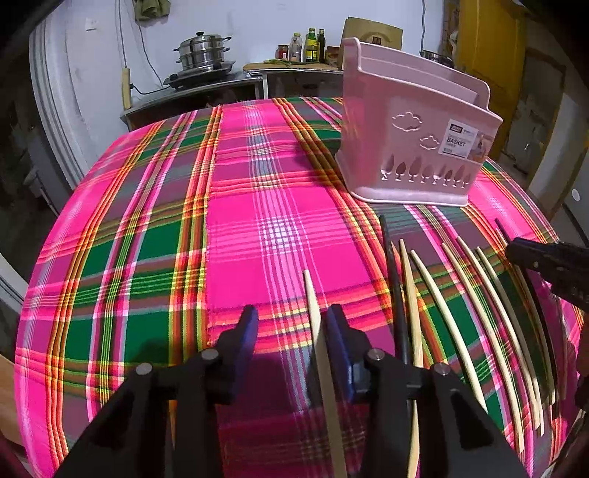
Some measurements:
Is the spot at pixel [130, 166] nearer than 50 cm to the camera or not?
Yes.

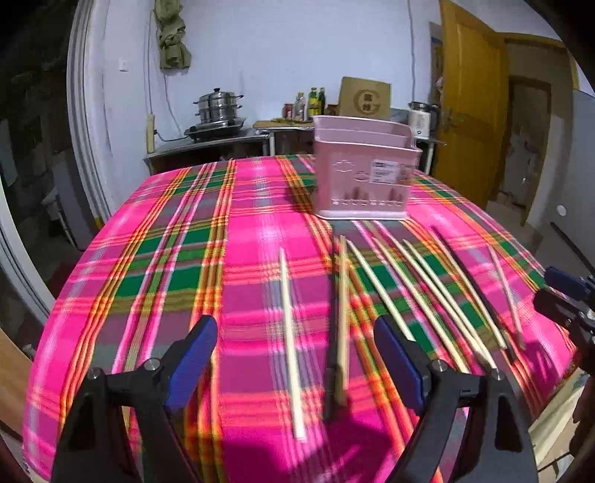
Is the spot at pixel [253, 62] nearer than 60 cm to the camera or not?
No.

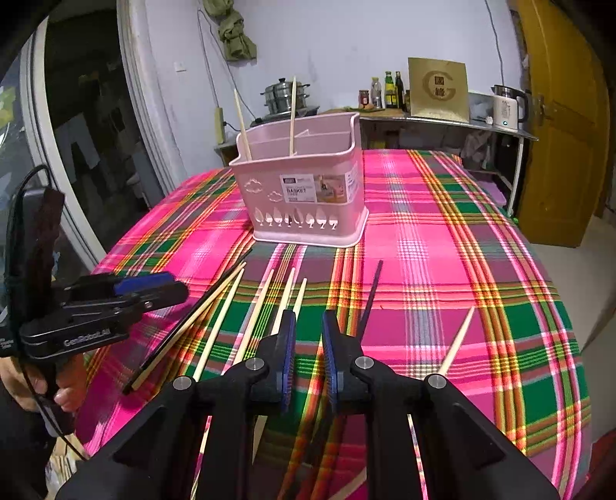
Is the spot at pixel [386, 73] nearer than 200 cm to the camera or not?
Yes.

